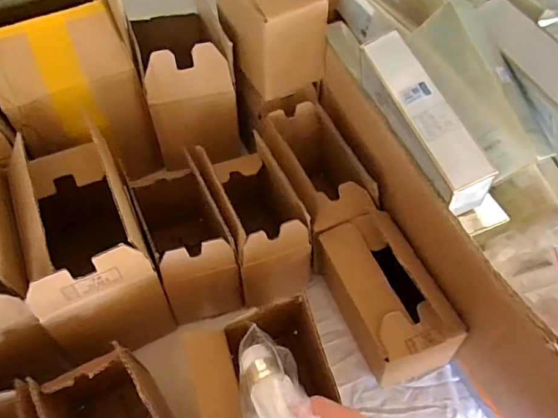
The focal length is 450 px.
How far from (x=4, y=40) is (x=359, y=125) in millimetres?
458

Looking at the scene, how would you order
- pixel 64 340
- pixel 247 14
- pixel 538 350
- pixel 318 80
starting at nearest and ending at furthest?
pixel 538 350 → pixel 64 340 → pixel 247 14 → pixel 318 80

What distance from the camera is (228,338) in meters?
0.475

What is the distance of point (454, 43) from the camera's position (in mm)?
508

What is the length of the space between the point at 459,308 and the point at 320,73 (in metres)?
0.368

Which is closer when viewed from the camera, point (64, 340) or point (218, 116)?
point (64, 340)

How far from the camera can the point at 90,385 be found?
1.684ft

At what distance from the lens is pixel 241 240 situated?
514 mm

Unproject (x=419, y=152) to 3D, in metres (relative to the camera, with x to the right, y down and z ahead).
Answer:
(0.147, -0.057, 0.487)

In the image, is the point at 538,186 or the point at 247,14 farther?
the point at 247,14

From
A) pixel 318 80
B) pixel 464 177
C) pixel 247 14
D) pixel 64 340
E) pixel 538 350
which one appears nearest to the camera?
pixel 538 350

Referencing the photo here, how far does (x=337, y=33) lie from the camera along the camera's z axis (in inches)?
30.88

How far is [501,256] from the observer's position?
505 millimetres

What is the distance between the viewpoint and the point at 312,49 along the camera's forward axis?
2.040 ft

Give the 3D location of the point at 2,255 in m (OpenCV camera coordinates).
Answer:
(-0.273, 0.046, 0.436)

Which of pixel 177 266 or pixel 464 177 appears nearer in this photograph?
pixel 464 177

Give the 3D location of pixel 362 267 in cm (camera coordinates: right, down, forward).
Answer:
(9.9, 7.1, 53.1)

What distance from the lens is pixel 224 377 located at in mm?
475

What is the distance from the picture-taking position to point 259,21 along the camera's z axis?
573mm

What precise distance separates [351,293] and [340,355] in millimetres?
108

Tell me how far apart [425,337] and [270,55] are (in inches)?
15.31

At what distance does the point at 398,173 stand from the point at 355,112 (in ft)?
0.374

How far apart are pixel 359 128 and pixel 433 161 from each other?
0.506ft
